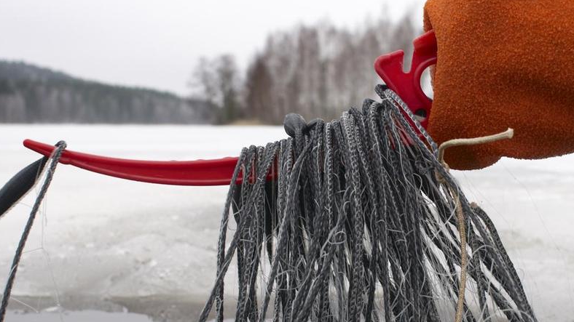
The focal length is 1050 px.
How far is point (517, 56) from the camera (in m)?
0.65
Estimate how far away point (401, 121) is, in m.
0.67
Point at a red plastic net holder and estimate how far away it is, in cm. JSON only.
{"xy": [226, 165], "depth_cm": 70.7}
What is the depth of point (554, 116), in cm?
66.7
